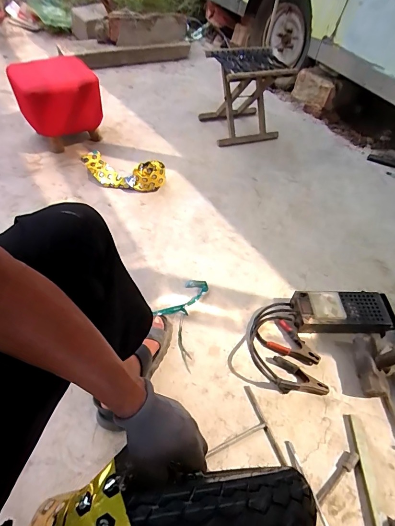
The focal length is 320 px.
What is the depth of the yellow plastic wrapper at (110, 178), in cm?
122.3
